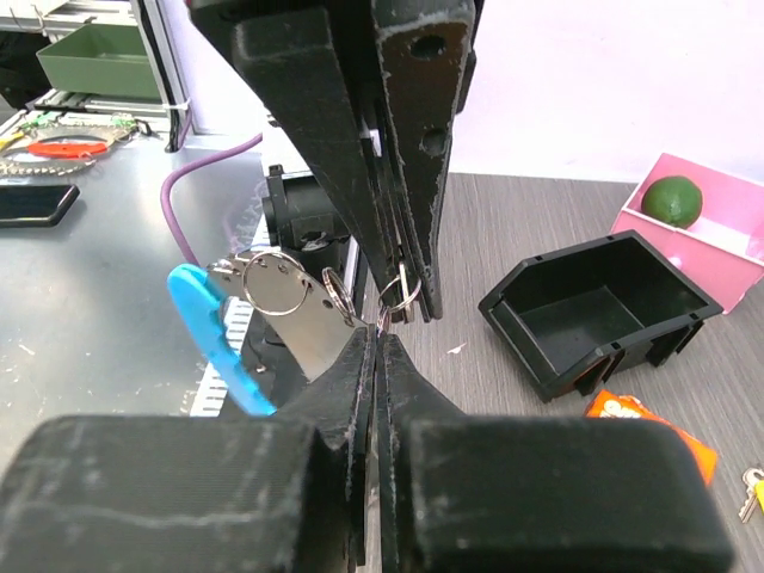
### The key at pixel (x=744, y=513) within 0.9 metres of the fingers' ends? Write 1 for yes and 0 for no.
1

### would 0.16 metres of forward travel leave the gripper short of the orange packet at pixel (x=609, y=405)
Write 1 for yes and 0 for no.
0

### How far ahead of your fingertips is the black bin at pixel (x=601, y=307), counting only the way the gripper faces, in m?
Around 0.230 metres

### left or right of the jaws: the black bin at pixel (x=601, y=307)
Right

